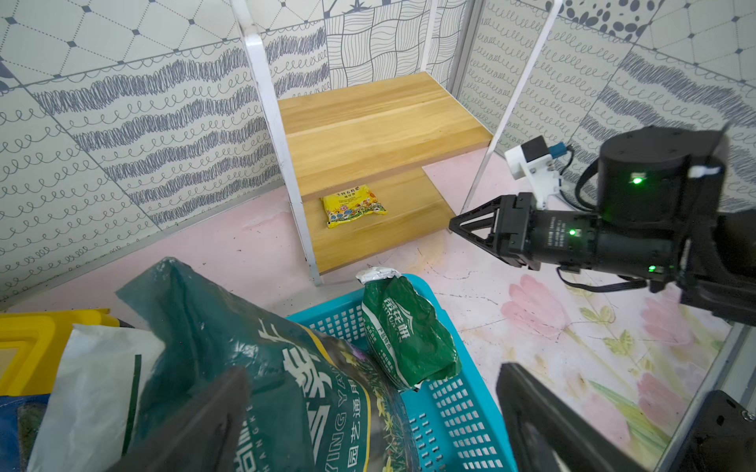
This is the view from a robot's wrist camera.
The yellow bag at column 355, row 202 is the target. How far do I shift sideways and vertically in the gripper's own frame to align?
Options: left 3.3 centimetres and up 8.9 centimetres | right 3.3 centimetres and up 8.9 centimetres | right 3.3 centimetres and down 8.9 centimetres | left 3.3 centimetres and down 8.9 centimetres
left 3.3 centimetres and down 8.9 centimetres
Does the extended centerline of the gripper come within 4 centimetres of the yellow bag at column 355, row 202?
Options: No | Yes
No
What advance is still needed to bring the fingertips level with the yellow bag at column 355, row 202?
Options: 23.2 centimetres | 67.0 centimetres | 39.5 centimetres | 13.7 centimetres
39.5 centimetres
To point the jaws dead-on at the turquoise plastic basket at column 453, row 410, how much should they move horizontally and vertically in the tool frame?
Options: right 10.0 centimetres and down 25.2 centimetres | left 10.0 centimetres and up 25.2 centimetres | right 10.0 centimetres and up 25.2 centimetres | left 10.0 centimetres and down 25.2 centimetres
right 10.0 centimetres and down 25.2 centimetres
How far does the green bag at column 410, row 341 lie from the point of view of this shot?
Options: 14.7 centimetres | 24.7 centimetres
24.7 centimetres
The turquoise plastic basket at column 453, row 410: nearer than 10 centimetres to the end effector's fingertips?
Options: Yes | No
No
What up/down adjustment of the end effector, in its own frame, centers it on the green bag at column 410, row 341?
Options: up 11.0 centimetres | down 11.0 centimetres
down 11.0 centimetres
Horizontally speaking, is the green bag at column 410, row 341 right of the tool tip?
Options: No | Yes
Yes
